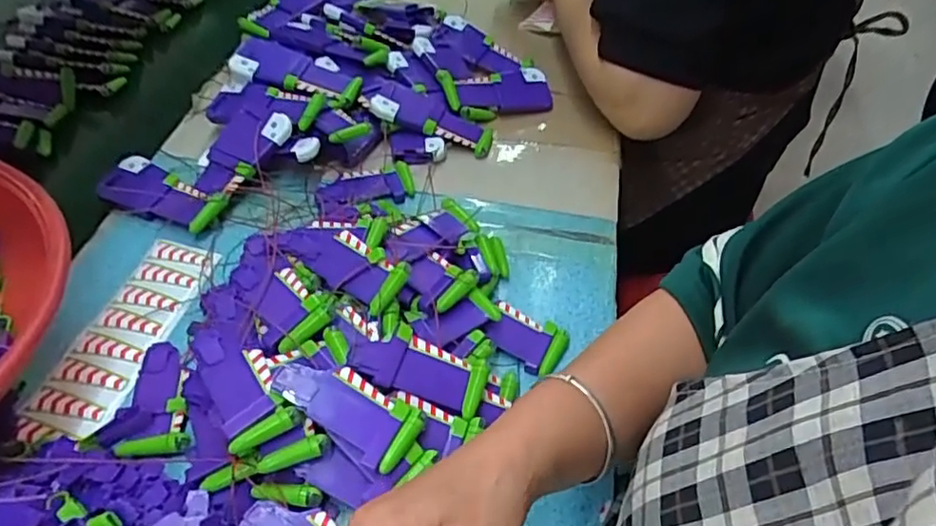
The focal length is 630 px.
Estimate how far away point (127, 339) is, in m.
0.457
